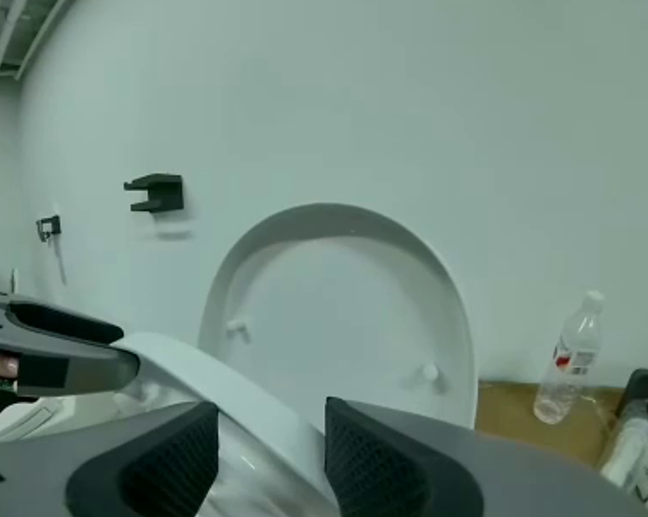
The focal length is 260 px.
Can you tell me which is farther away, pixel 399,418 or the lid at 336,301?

The lid at 336,301.

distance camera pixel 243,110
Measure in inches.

Approx. 21.6 inches.

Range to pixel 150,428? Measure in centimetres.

Approx. 6.4 centimetres.

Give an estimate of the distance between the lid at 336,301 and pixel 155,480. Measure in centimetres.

Approx. 25.4 centimetres.

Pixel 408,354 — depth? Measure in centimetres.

Approx. 26.1 centimetres.

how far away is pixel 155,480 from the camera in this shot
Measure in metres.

Approx. 0.052 metres.

